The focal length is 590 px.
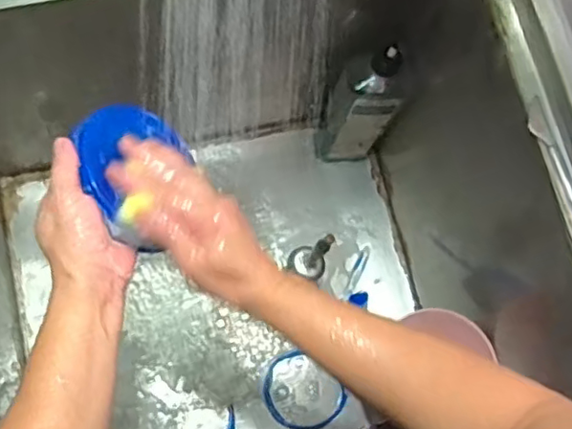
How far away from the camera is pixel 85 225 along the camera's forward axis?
0.410 metres

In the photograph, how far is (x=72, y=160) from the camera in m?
0.434

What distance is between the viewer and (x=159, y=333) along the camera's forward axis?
87.7 centimetres

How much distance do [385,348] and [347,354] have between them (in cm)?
2.7

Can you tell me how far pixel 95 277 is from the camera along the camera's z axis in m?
0.402

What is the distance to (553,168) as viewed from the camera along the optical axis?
0.616m

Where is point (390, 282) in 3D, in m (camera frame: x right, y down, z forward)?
(0.157, 0.114, 0.953)

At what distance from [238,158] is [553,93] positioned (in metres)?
0.478

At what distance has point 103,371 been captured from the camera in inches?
15.37

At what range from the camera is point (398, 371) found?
1.393ft

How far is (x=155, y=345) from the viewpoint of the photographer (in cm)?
87.1

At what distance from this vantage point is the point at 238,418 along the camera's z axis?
0.851 meters

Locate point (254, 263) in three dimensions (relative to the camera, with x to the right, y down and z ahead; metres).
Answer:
(-0.026, 0.040, 0.446)

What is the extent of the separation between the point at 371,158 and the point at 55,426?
758 mm

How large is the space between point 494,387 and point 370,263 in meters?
0.557

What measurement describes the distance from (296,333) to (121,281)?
0.445ft

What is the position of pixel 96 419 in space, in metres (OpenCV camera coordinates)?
(-0.129, 0.139, 0.370)
